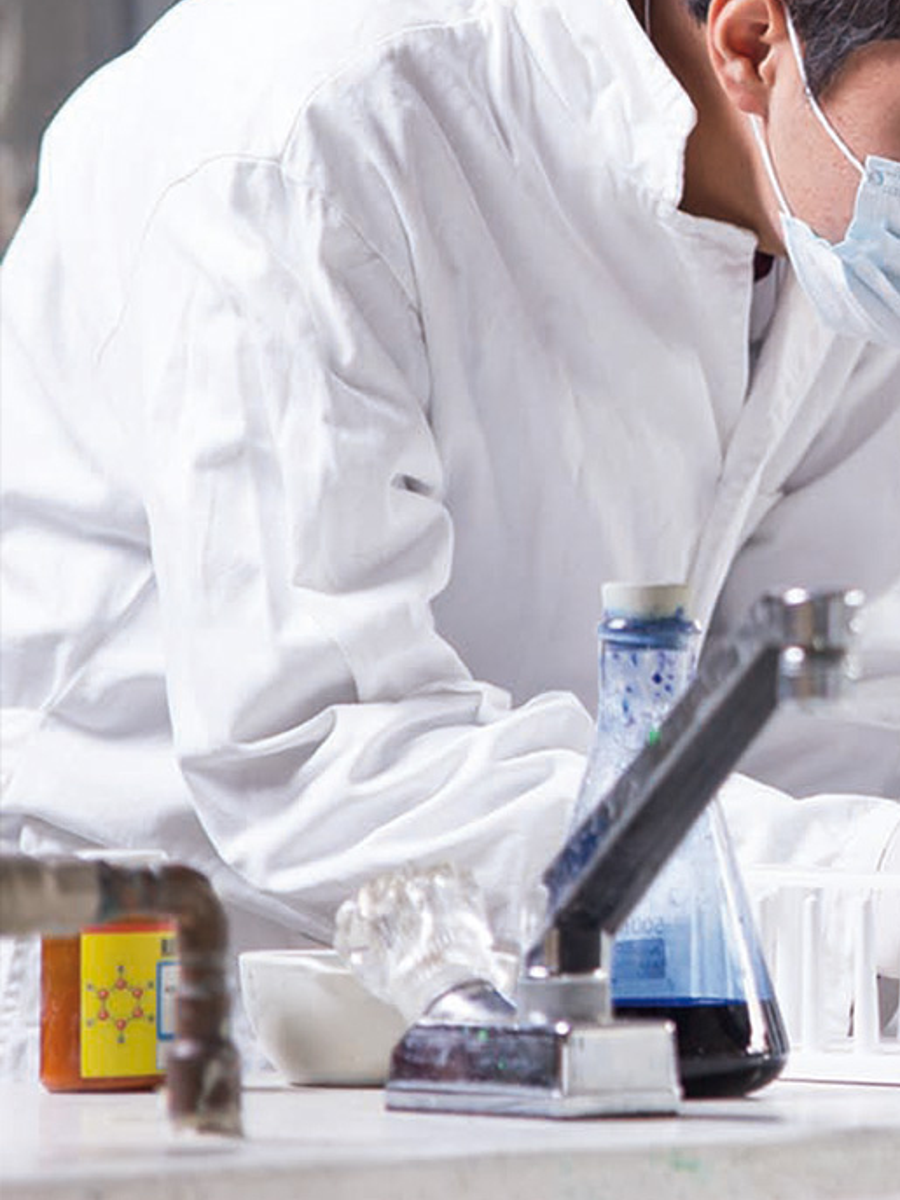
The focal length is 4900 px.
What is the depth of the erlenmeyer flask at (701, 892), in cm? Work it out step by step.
Edge pixels: (604, 586), (717, 1099)
Real span: about 18.0 cm
Apparent span = sqrt((717 - 604)^2 + (1099 - 586)^2) = 525 px
Depth = focal length * real span / apparent span = 4900 * 18.0 / 525 = 168.0 cm
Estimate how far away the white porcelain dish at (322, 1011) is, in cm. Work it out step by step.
Edge pixels: (247, 1020), (404, 1020)
Real span: about 5.6 cm
Apparent span = 404 - 247 = 157 px
Depth = focal length * real span / apparent span = 4900 * 5.6 / 157 = 174.8 cm
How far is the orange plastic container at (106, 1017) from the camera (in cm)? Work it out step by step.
Edge pixels: (108, 925), (107, 1092)
Real span: about 5.9 cm
Apparent span = sqrt((108 - 107)^2 + (1092 - 925)^2) = 167 px
Depth = focal length * real span / apparent span = 4900 * 5.9 / 167 = 173.1 cm
